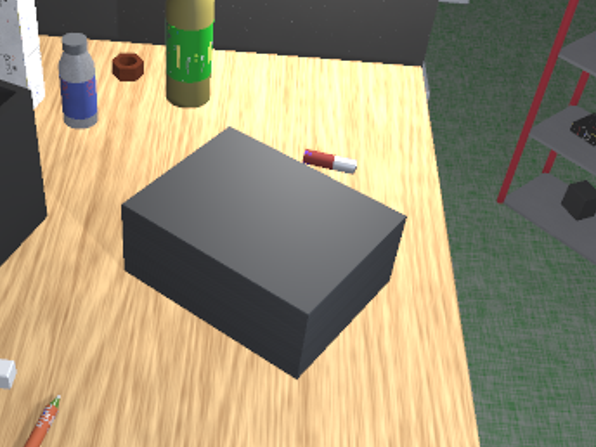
The depth of the bottle at (189, 23) is one hundred seven centimetres.
Measured point to point, the spot at (267, 149) and the battery at (330, 161) are fifteen centimetres apart.
Of the block at (0, 373) and the battery at (330, 161), the one nearer the lens is the block.
The z-distance from the camera to the spot at (324, 328) is eighty-four centimetres.
From where the picture was taken, the spot at (267, 149) is about ninety-five centimetres away.
In this image, the depth of the spot at (125, 243) is roughly eighty-nine centimetres.
Of the spot at (37, 194) and the spot at (118, 45), the more distant from the viewpoint is the spot at (118, 45).
